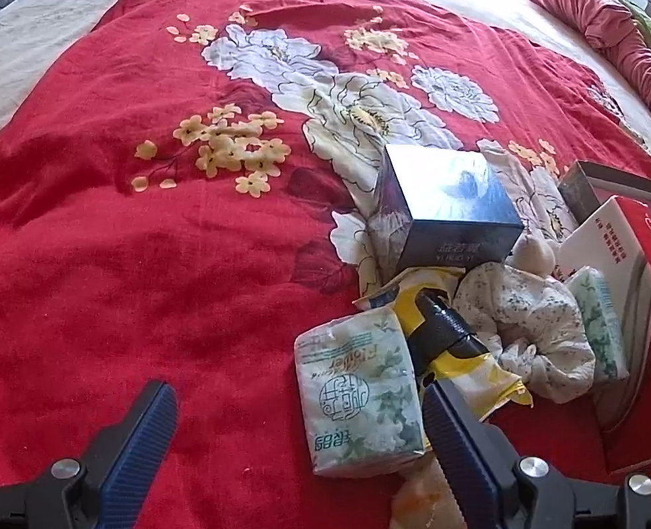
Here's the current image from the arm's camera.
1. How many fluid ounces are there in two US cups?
Sixteen US fluid ounces.
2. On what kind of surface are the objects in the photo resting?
They are resting on a red fabric cover decorated with white and yellow flowers.
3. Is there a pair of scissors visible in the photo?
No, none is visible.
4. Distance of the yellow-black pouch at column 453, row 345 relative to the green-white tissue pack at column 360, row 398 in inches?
2.0 inches
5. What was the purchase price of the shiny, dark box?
The photo cannot show its price.
